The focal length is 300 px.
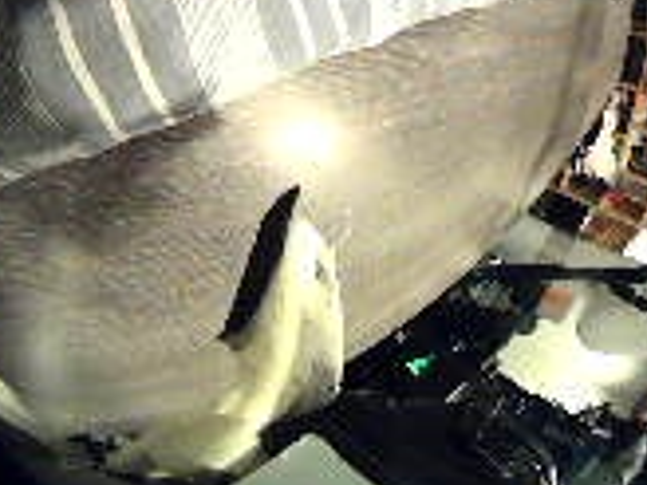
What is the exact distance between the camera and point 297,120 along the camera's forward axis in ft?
0.374

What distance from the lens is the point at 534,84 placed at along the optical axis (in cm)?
19.9

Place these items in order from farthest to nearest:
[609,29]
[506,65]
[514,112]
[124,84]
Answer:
[609,29], [514,112], [506,65], [124,84]

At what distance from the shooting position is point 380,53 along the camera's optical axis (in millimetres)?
109

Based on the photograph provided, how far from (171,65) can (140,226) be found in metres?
0.067

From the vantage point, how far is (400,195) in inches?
7.11

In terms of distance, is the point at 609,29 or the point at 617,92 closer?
the point at 609,29

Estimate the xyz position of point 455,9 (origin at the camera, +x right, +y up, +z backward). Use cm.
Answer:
(5.8, 9.7, -9.4)

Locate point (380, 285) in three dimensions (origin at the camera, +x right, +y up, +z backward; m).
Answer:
(0.041, -0.034, -0.239)

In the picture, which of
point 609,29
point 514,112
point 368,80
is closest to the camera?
point 368,80

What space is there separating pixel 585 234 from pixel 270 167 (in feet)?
9.827

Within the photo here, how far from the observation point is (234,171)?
0.383 feet

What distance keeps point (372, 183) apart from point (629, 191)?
9.803ft

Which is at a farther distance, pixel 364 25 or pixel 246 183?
pixel 246 183

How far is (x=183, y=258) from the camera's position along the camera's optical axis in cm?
13.4

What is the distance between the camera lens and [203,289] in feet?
0.499

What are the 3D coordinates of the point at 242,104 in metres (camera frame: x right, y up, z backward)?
(-0.030, 0.046, -0.099)

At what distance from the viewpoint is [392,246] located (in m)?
0.213

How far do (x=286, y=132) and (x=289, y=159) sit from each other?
0.013 meters

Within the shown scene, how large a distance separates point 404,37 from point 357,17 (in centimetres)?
4.2

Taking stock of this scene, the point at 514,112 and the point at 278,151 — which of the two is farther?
the point at 514,112

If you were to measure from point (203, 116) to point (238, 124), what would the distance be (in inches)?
0.53

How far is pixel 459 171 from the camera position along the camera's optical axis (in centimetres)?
20.4
